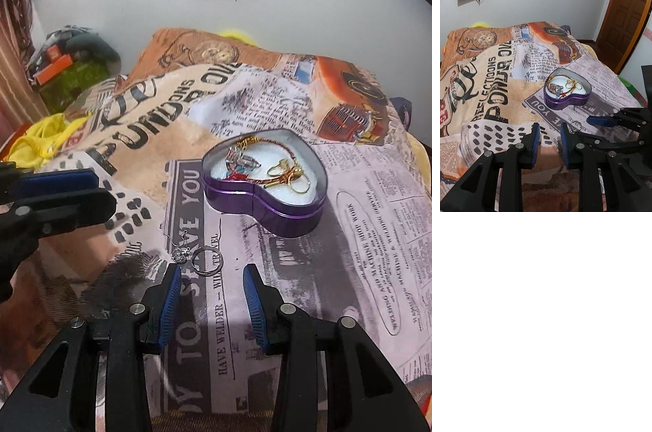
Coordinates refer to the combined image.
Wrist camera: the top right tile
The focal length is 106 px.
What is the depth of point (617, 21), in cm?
119.4
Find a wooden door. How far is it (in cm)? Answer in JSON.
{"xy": [624, 22], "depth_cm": 109.3}
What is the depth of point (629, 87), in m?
0.303
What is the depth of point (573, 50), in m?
0.406
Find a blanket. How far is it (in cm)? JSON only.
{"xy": [495, 84], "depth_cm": 18.9}
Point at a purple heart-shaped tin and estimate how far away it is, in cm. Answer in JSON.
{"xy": [564, 102], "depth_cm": 20.3}
